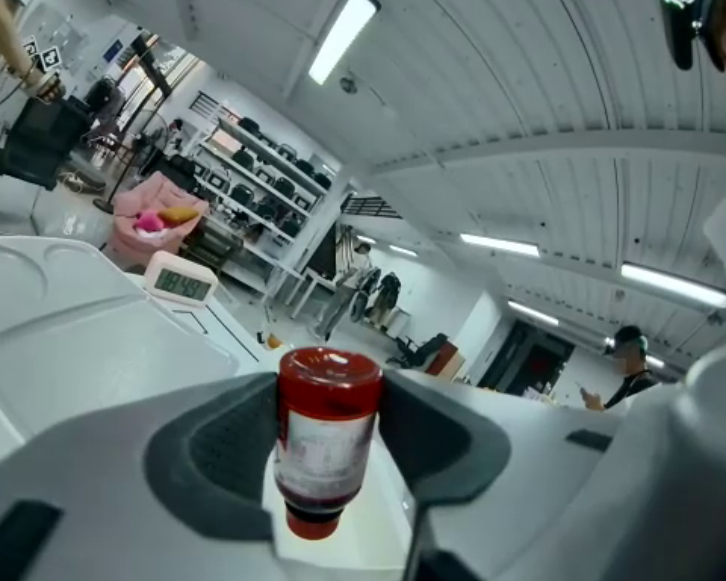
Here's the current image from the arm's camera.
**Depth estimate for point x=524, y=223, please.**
2.8 metres

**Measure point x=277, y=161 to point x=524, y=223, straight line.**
3.5 metres

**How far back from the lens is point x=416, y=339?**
5.3 metres

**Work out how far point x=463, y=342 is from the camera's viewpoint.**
5.1 metres

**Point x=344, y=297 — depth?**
3.3 metres

